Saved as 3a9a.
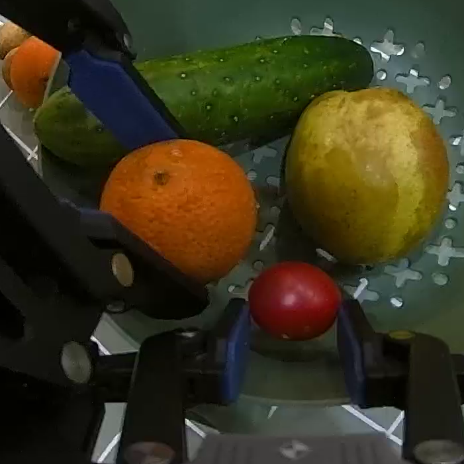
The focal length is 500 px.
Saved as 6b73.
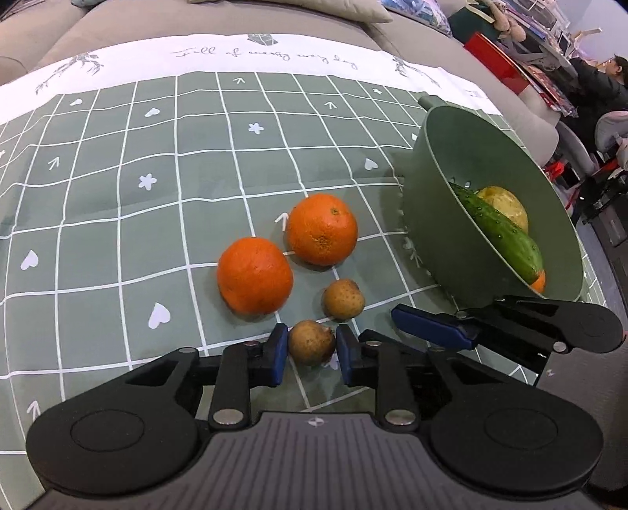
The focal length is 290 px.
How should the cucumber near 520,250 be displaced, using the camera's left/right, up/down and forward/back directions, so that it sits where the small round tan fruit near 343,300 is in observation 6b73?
Left by 10.2 cm, down by 2.9 cm, forward by 3.0 cm.

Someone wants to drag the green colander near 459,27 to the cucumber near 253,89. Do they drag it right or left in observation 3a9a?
Left.

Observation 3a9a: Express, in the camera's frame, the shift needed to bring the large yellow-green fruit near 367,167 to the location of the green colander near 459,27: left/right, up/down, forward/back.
Right by 4.9 cm, up by 6.5 cm, forward by 3.9 cm.

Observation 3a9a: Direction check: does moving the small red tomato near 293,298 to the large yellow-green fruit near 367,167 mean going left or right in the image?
Right.

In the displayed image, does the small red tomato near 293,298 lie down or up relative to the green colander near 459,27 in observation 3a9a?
Down.

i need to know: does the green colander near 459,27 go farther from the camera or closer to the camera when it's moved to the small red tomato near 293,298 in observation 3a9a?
Closer.

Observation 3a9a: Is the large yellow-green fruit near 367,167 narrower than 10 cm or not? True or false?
True.

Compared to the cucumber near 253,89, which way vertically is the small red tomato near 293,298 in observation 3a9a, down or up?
Down.

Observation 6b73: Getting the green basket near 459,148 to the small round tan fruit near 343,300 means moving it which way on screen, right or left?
Left.

